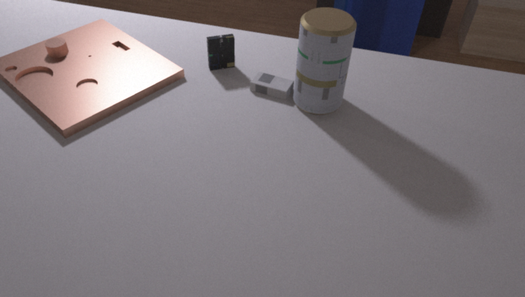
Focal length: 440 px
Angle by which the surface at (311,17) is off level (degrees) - 0 degrees
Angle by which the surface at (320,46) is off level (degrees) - 90 degrees
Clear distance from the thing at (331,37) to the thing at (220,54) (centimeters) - 10.6 centimetres
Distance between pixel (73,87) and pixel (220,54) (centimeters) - 20.3 centimetres
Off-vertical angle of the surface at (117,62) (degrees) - 90 degrees
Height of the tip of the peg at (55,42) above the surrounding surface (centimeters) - 1.7 centimetres
